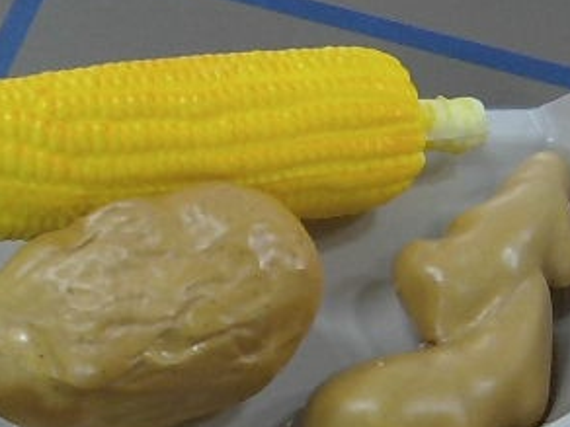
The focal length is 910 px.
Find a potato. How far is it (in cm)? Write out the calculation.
Location: (147, 316)
Edge pixels: (109, 206), (182, 422)
Span in pixels = √((182 - 109)² + (422 - 206)²) = 228 px
Physical span ≈ 5.6 cm
Distance = focal length × physical span / span in pixels = 910 × 5.6 / 228 = 22.4 cm
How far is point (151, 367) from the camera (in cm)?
20.7
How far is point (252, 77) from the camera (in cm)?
23.8
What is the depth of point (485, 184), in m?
0.27
